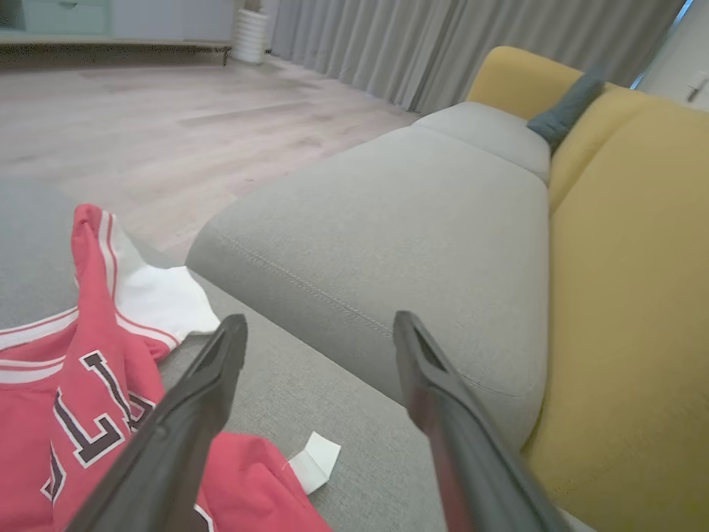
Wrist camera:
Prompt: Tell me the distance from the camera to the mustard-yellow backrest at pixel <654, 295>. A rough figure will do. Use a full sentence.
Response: The camera is separated from the mustard-yellow backrest at pixel <654, 295> by 44 centimetres.

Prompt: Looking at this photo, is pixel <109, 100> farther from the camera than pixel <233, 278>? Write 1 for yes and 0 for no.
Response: 1

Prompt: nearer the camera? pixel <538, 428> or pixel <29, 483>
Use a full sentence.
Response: Looking at pixel <538, 428> and pixel <29, 483>, what sits nearer the lens is pixel <29, 483>.

